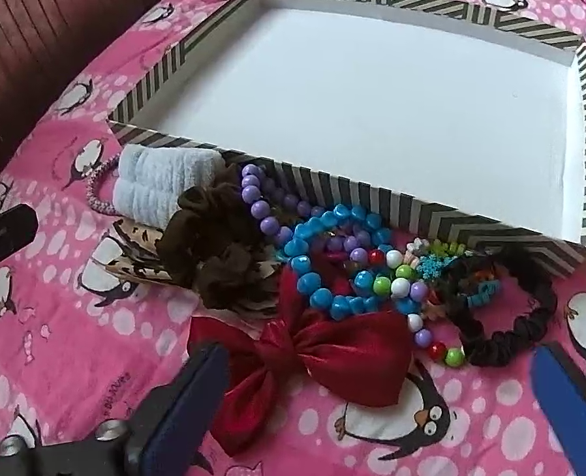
Q: How far into the scene is the spot at (349,88), counting from the camera in cm? Just the number.
A: 29
Q: Which is farther from the spot the photo was taken from, the spot at (380,20) or the spot at (73,200)?
A: spot at (380,20)
Q: what is distance of the spot at (529,448) to the camera
Answer in cm. Just the number.
A: 15
Q: How far is the spot at (529,448) to the spot at (73,200) in cm? Just the number.
A: 33
Q: Estimate the real-world distance between the spot at (500,231) and the spot at (380,20). Answer in cm. Just the number.
A: 26
